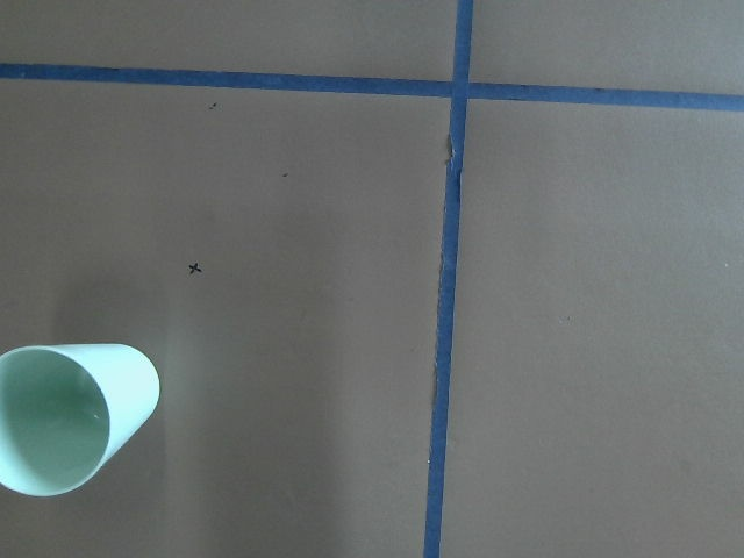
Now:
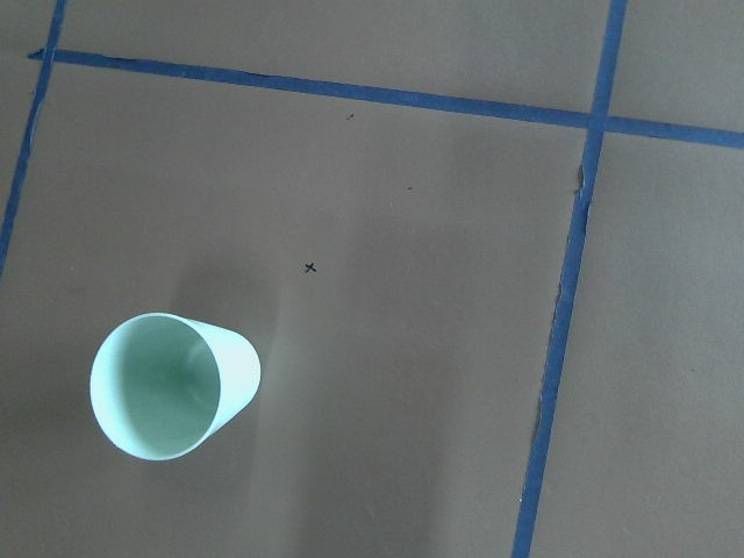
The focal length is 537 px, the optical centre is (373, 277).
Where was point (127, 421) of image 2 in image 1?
[18, 458]
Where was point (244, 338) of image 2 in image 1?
[135, 350]
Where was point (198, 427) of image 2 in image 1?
[99, 449]
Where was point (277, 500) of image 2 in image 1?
[196, 502]
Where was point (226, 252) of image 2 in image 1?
[102, 263]
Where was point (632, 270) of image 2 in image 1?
[507, 232]
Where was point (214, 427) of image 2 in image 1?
[111, 450]
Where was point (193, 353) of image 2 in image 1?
[85, 373]
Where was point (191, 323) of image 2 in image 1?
[66, 352]
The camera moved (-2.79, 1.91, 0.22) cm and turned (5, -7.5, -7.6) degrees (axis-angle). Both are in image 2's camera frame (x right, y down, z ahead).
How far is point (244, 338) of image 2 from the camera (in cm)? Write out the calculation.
In image 1: (135, 350)
Lens distortion: small
With the camera's turn undone = (135, 350) rotated by (-5, 7.5, 7.6) degrees = (202, 367)
Disparity in x = 202 - 244 = -42 px
Pixels from centre = 202 - 373 = -171 px
Depth = (focal length * move right - pixels from centre * move ahead) / disparity = (537 * (-2.79) - (-171) * 0.22) / (-42) = (-1498.23 - (-37.62)) / (-42) = -1460.61 / (-42) = 34.8 cm
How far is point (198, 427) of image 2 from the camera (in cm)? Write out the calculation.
In image 1: (99, 449)
Lens distortion: small
With the camera's turn undone = (99, 449) rotated by (-5, 7.5, 7.6) degrees = (154, 458)
Disparity in x = 154 - 198 = -44 px
Pixels from centre = 154 - 373 = -219 px
Depth = (focal length * move right - pixels from centre * move ahead) / disparity = (537 * (-2.79) - (-219) * 0.22) / (-44) = (-1498.23 - (-48.18)) / (-44) = -1450.05 / (-44) = 33.0 cm
